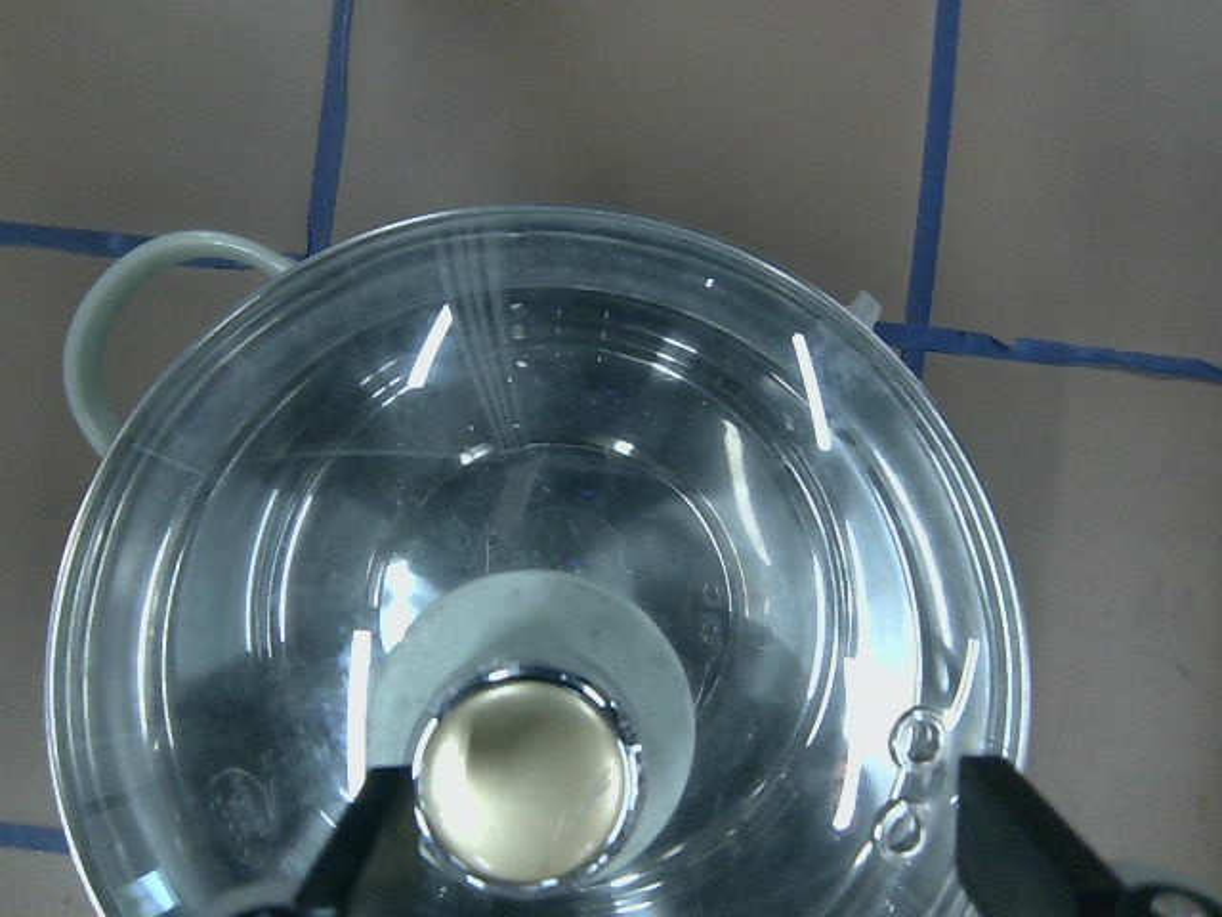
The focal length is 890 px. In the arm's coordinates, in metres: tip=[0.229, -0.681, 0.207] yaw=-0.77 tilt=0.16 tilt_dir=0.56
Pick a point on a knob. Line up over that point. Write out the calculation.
Knob: pixel (526, 772)
Going straight down, the gripper lands at: (668, 743)
Offset right in the image ≈ -0.028 m
Offset up in the image ≈ 0.002 m
Image right, in the arm's axes = (cos(yaw), sin(yaw)) = (cos(-0.77), sin(-0.77)) = (0.718, -0.696)
Image up, in the arm's axes = (-sin(yaw), cos(yaw)) = (0.696, 0.718)
Move = offset right * image right + offset up * image up = -0.028 * (0.718, -0.696) + 0.002 * (0.696, 0.718) = (-0.019, 0.021) m
Goal = tip + move = (0.229, -0.681) + (-0.019, 0.021) = (0.210, -0.660) m
Length of the move = sqrt((-0.019)^2 + 0.021^2) = 0.028 m
Lined up already (within 0.02 m)? 0.028 >= 0.02, so no
